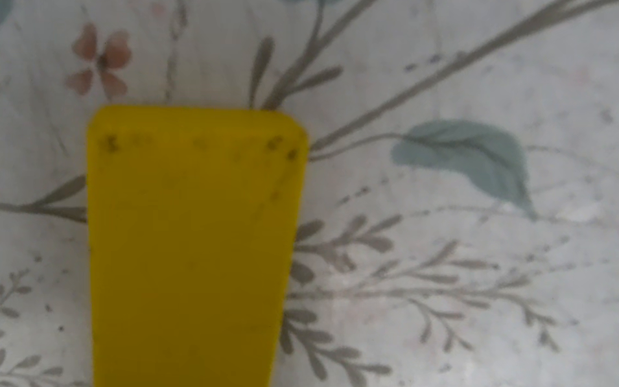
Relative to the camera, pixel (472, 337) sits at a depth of 94 mm.
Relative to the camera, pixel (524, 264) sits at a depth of 91 mm.
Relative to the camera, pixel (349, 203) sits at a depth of 79 mm.
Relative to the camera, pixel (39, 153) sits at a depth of 64 mm.
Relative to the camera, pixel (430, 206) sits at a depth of 83 mm.
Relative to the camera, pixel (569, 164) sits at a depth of 86 mm.
